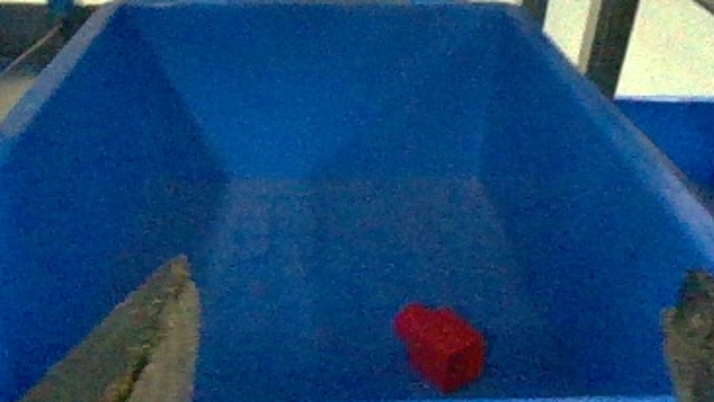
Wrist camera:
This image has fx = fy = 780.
Teleop question: on the wrist feed, do I drive up or down to aim at the red block?
A. up
B. down
B. down
How much more forward travel do the fingers need to be level with the red block?
A. 154 millimetres
B. 453 millimetres
C. 777 millimetres
D. 264 millimetres
D. 264 millimetres
What's the horizontal offset of the red block from the tool tip in this view?
A. 38 millimetres right
B. 38 millimetres left
A. 38 millimetres right
